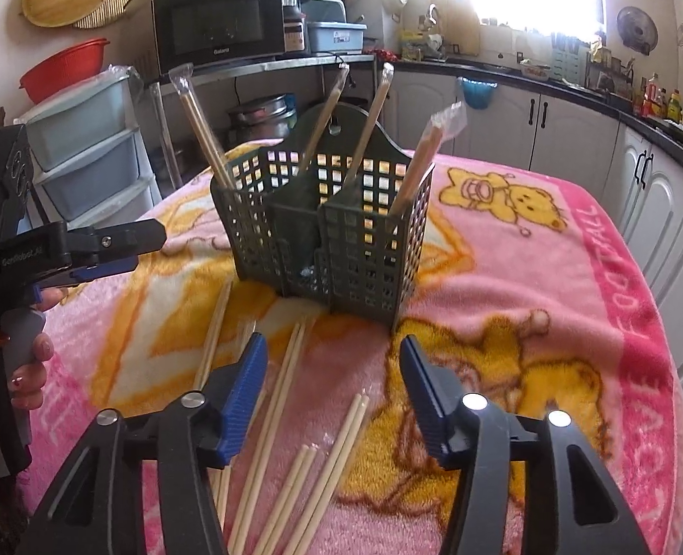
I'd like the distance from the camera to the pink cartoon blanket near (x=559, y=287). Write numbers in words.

twenty-seven centimetres

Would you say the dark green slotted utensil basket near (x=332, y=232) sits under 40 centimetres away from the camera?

yep

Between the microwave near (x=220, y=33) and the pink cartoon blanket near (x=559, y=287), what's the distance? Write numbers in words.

ninety-six centimetres

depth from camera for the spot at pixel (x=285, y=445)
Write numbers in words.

eighteen centimetres

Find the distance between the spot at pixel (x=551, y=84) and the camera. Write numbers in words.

ninety-nine centimetres

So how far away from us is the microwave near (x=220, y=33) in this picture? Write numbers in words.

sixty centimetres

